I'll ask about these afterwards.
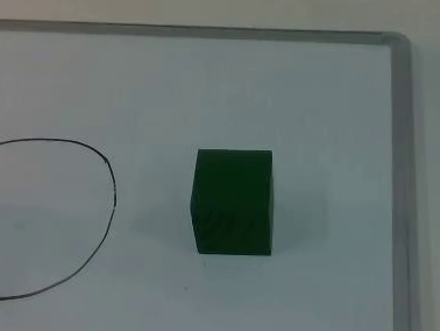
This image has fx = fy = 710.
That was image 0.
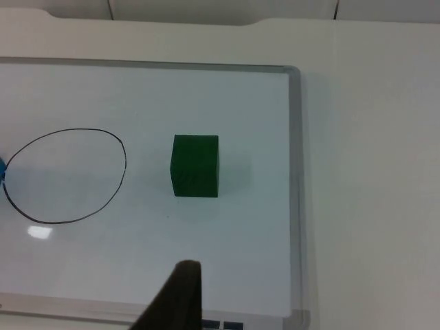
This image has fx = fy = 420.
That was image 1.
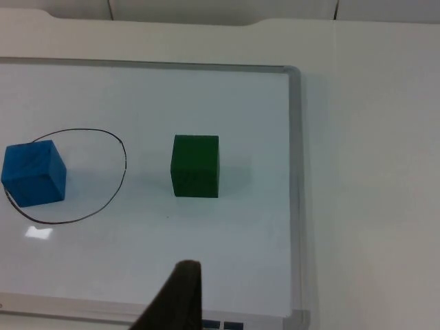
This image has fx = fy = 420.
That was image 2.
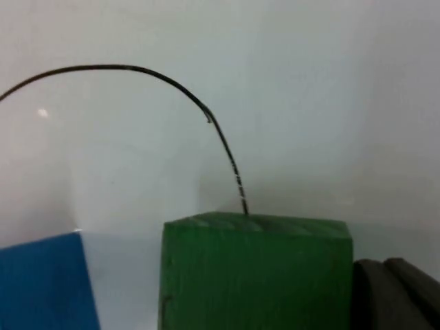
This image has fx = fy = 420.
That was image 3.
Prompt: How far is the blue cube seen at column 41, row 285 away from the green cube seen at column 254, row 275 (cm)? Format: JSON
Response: {"value_cm": 7.9}

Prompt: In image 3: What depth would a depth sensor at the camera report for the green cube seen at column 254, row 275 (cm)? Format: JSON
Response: {"value_cm": 10.7}

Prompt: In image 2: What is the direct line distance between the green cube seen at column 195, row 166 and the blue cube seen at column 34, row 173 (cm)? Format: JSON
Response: {"value_cm": 16.5}

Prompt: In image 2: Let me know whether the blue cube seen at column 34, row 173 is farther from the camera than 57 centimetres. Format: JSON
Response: {"value": false}

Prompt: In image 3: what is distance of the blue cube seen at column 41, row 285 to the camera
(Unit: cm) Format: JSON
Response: {"value_cm": 14.4}

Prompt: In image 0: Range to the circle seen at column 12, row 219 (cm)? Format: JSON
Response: {"value_cm": 50.7}

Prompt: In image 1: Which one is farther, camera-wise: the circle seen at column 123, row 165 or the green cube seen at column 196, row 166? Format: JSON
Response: {"value": "circle"}

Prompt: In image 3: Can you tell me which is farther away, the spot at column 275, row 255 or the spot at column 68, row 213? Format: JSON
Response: {"value": "spot at column 68, row 213"}

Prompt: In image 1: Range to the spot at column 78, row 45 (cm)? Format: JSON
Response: {"value_cm": 67.7}

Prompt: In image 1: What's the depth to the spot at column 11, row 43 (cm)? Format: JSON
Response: {"value_cm": 68.9}

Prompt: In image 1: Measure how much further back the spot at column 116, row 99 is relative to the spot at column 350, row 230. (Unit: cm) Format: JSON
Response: {"value_cm": 14.5}

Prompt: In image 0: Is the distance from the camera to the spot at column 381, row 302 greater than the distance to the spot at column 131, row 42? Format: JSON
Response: {"value": false}

